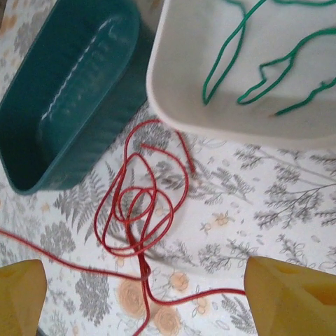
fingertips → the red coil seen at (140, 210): 19.3cm
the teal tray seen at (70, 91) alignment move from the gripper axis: left: 9.8cm and up: 0.7cm
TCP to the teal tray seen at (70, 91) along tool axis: 32.4cm
